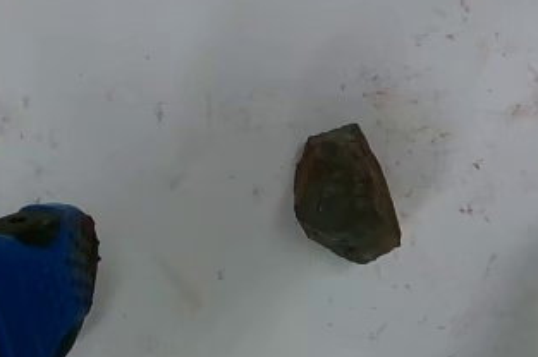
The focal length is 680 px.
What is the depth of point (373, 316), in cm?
16.0
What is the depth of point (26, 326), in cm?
9.4
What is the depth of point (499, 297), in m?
0.16
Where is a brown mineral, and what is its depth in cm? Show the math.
Location: (344, 206)
Endpoints: (321, 135), (361, 263)
Span in the image = √((361 - 321)² + (263 - 135)²) = 134 px
Actual span ≈ 2.6 cm
Depth = focal length · actual span / span in the image = 680 · 2.6 / 134 = 13.2 cm
